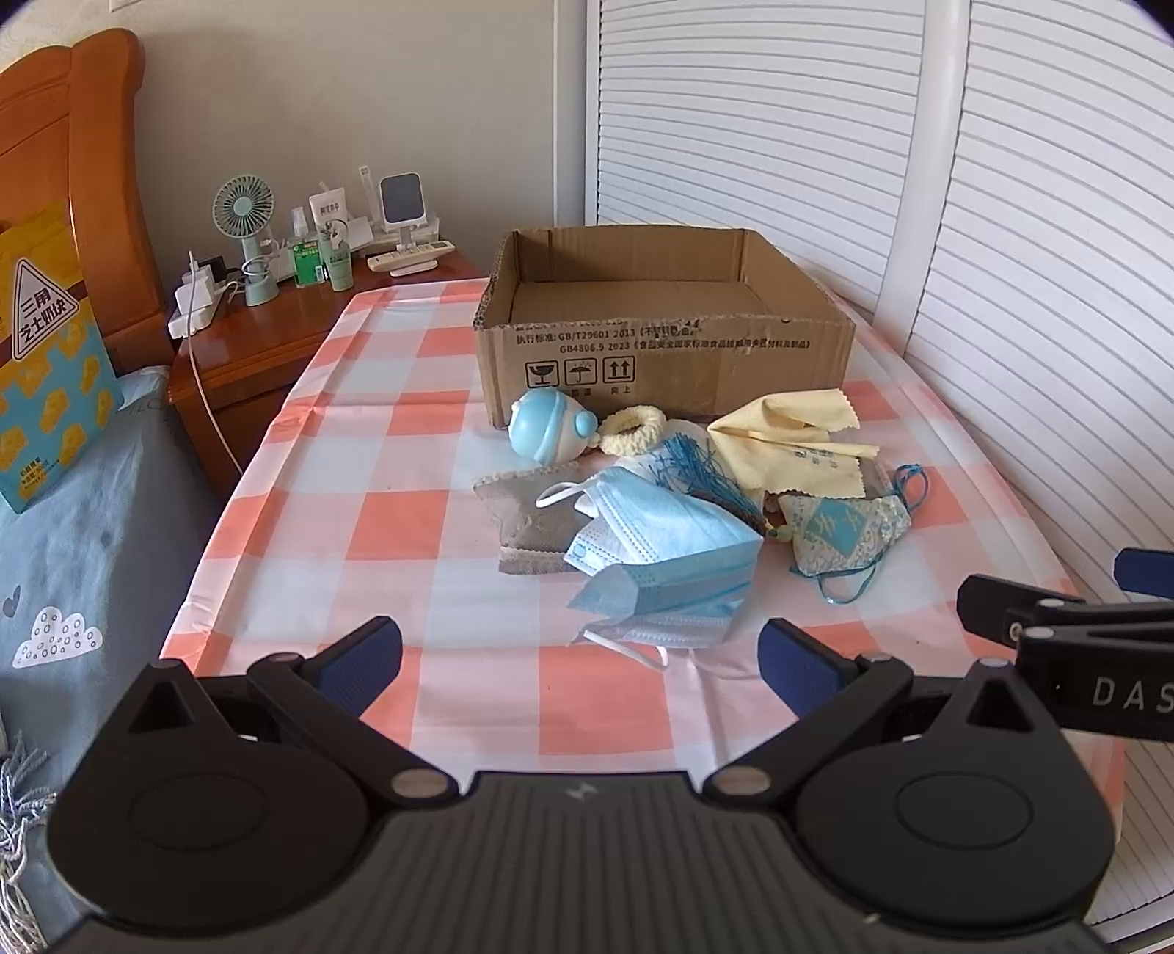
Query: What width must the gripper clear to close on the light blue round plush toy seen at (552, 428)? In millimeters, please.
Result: 48
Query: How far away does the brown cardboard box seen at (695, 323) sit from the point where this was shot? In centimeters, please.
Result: 31.3
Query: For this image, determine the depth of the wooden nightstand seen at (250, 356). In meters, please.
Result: 0.579
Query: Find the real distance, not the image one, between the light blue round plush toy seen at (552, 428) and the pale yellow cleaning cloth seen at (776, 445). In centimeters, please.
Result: 14.0
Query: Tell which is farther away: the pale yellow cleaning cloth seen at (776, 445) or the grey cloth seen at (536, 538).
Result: pale yellow cleaning cloth
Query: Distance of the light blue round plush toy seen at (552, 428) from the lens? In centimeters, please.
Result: 30.8
